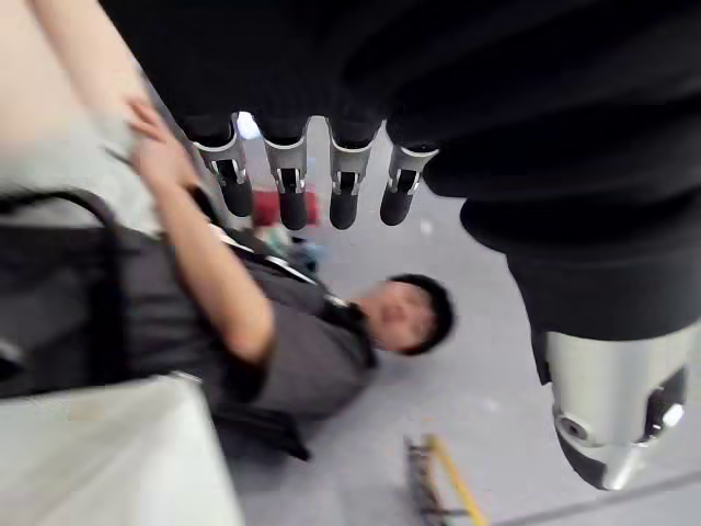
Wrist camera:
Q: Tell me if the spot at x=278, y=143 is nearer to the camera than 19 cm. True or false?
A: true
Q: Tell me how far into the scene the spot at x=471, y=406 sits, measured from the camera. I need it in centimeters. Leave out the unit.
A: 76.9
Q: How much distance separates the camera from the spot at x=653, y=356? I need it in centimeters. Leave out the unit.
A: 10.4
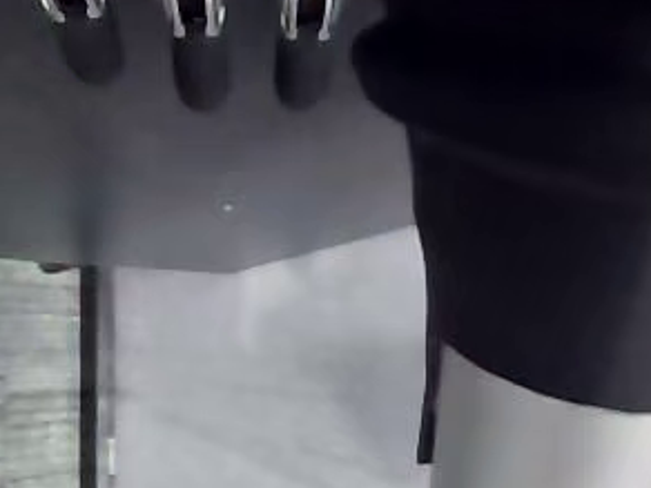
Q: Tell me if the spot at x=598, y=270 is nearer to the camera than 3.3 cm. True or false?
A: false
Q: Tell me how far into the scene the spot at x=634, y=241 sits, measured from the camera. I need it in centimeters. Leave out the unit.
A: 6.0
Q: How much distance separates the camera from the spot at x=197, y=286? I need it in centimeters. Leave out the unit.
A: 64.9
